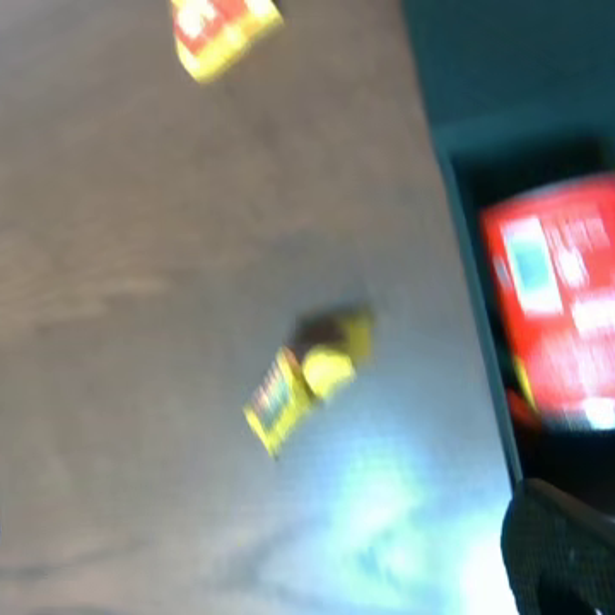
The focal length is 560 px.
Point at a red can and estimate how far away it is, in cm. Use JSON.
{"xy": [573, 279], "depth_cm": 24.0}
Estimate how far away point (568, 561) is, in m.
0.08
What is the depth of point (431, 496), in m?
0.34
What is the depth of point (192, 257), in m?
0.39
